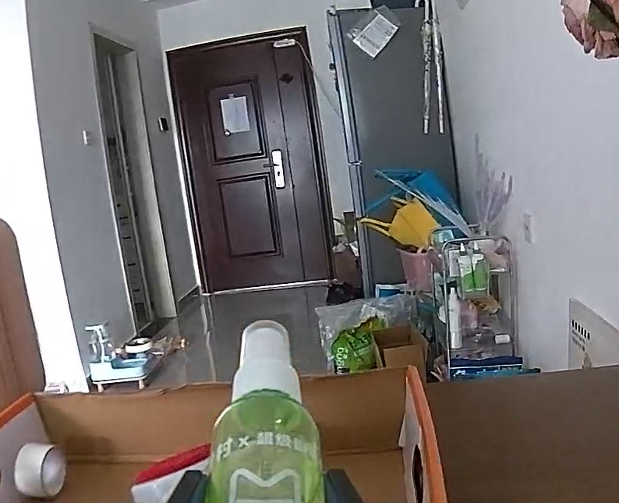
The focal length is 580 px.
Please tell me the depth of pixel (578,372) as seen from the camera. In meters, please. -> Approx. 0.545m.
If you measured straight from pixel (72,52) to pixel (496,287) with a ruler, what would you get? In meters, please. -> Approx. 2.620m.
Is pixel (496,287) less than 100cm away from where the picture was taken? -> No.
